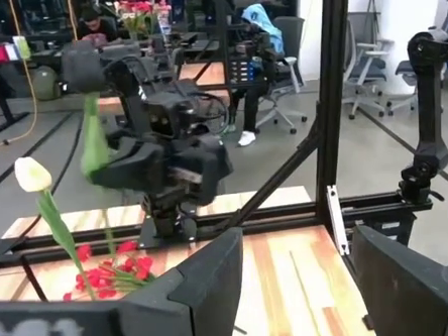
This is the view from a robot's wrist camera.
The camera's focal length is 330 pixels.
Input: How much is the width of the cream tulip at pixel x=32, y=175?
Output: Around 5 cm, I'd say.
